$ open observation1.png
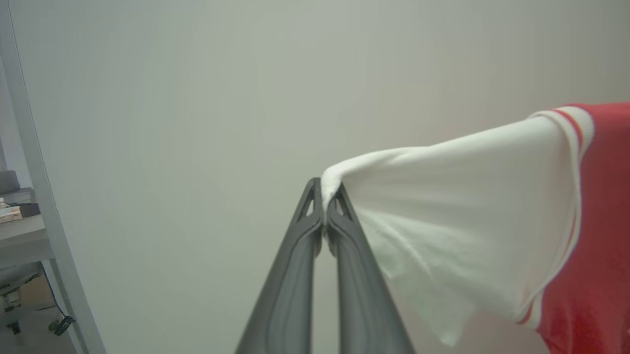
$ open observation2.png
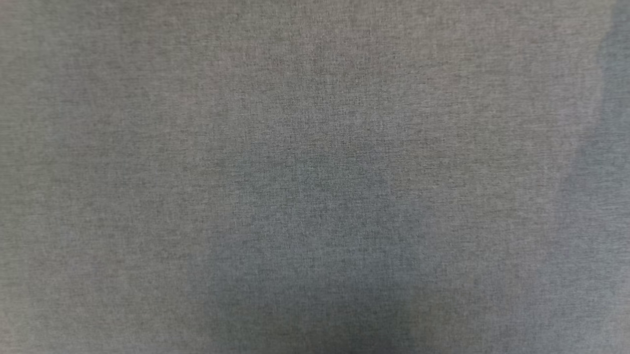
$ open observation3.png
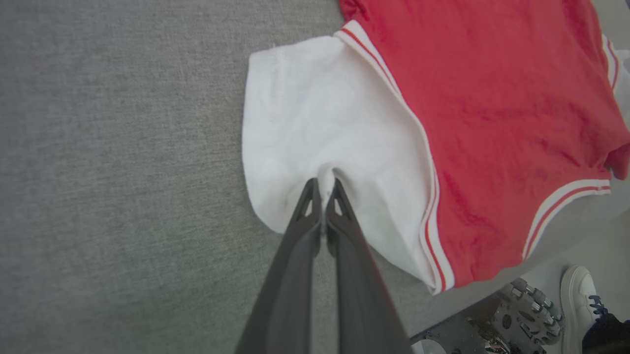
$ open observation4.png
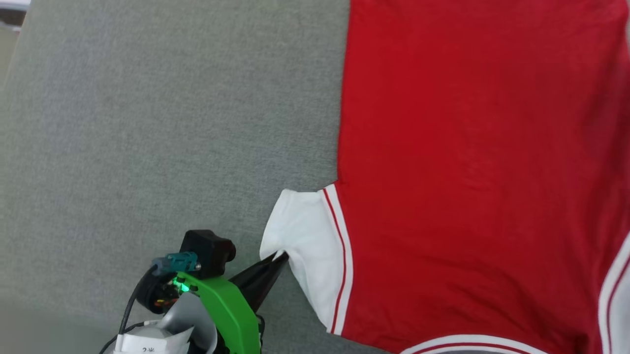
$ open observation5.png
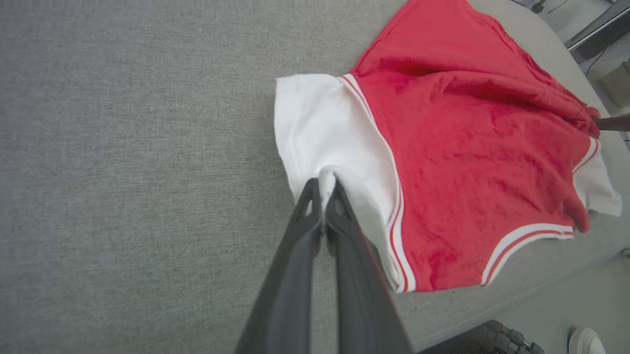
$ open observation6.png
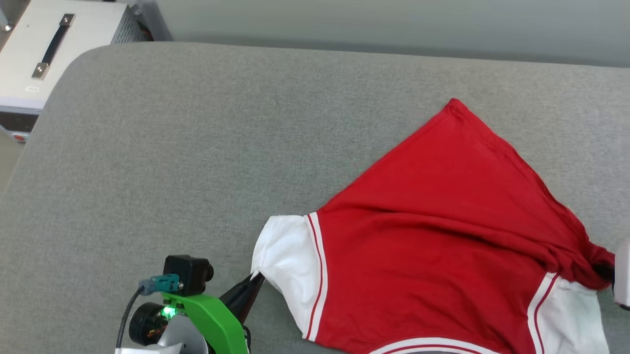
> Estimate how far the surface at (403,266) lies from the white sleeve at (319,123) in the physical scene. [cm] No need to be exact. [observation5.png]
11
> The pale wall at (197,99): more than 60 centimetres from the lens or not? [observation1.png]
no
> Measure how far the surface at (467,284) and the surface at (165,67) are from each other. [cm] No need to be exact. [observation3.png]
22
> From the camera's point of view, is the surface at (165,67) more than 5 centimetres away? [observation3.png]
yes
